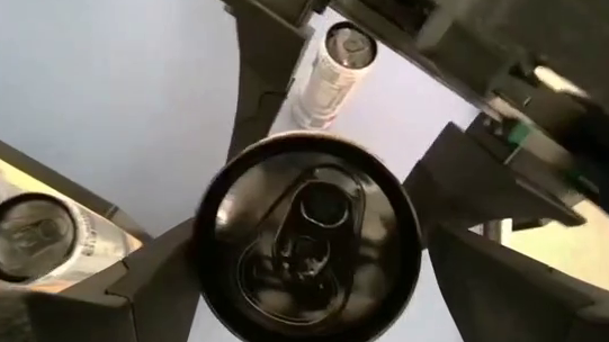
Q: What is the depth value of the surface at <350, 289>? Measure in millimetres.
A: 109 mm.
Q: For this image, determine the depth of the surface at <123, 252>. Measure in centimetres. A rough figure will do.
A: 30 cm.
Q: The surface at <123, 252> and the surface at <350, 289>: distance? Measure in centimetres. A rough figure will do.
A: 25 cm.
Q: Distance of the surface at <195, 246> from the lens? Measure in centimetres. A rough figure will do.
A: 9 cm.
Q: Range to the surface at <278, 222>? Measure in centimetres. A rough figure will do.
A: 11 cm.
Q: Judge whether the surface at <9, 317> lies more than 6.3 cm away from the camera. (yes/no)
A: No.
